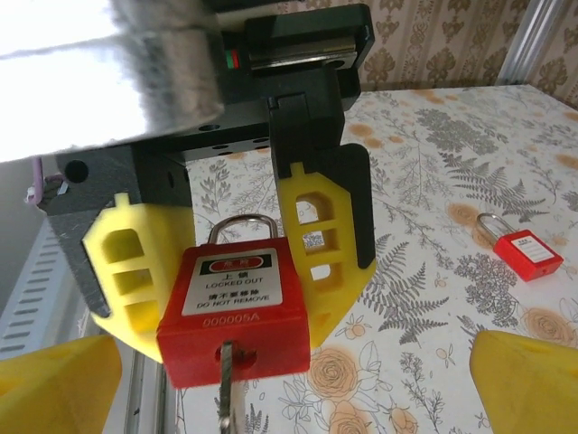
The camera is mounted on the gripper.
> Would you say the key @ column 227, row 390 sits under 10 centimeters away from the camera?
yes
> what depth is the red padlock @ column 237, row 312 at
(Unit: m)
0.09
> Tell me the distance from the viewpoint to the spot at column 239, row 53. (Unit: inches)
4
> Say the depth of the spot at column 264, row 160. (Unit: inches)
19
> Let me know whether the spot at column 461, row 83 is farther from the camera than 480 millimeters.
yes
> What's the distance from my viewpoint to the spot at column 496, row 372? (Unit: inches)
3
